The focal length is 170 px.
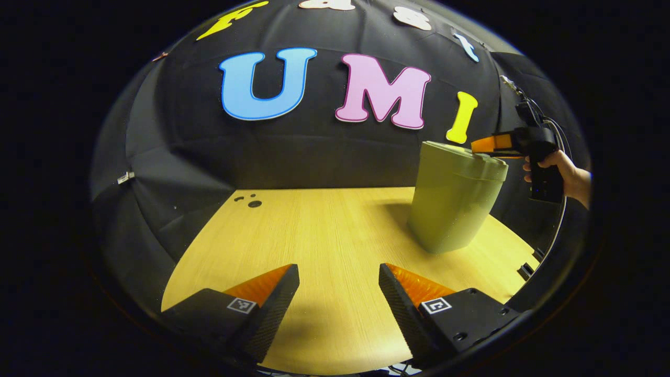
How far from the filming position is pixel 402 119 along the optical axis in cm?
53.3

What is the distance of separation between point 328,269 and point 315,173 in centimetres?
41.8

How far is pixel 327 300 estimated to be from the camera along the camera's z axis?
0.26 m

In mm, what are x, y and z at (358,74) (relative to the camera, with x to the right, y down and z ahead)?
(77, -448, 418)

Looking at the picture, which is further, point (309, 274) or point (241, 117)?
point (241, 117)

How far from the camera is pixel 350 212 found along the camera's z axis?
0.57 m

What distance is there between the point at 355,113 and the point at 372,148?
0.17 metres

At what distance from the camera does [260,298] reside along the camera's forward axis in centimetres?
8.4

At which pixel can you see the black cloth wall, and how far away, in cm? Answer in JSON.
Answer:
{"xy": [293, 152], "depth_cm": 56.9}

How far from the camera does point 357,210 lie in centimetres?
58.6

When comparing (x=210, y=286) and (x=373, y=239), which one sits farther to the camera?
(x=373, y=239)

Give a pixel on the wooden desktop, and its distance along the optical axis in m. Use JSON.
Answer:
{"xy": [324, 236], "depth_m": 0.449}

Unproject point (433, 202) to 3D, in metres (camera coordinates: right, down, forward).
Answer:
(0.242, 0.024, 0.365)

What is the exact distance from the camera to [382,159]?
2.100 feet

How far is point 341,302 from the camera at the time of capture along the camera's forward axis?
25.4cm

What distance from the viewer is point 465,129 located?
566mm

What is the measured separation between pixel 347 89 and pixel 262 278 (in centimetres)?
58.5

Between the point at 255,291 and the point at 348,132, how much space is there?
574mm

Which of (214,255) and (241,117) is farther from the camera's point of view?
(241,117)

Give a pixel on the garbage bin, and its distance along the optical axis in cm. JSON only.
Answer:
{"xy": [453, 201], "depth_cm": 29.4}
